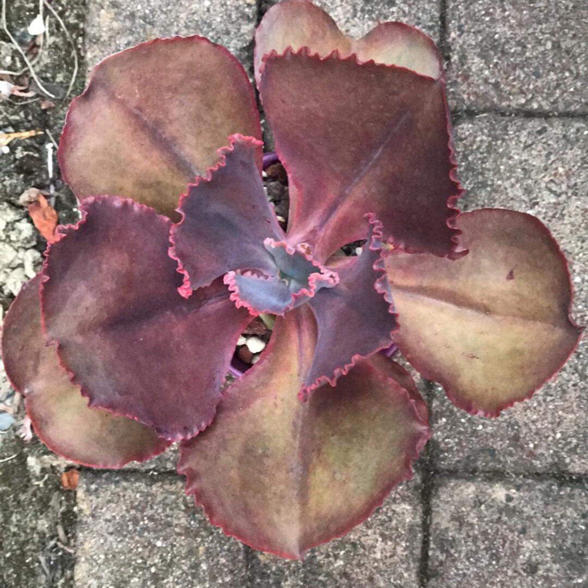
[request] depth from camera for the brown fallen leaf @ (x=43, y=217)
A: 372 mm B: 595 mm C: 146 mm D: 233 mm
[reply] B
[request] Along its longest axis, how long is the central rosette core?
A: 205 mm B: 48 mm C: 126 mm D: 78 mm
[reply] B
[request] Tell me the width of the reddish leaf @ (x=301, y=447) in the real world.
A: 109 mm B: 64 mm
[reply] A
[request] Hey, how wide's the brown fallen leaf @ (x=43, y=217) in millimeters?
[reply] 15 mm
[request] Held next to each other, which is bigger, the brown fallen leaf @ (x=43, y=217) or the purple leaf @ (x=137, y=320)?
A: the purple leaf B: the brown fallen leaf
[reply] A
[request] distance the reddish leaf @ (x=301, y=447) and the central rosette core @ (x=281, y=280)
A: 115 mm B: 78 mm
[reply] B
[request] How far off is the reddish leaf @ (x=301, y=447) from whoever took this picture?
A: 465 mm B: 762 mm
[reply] A
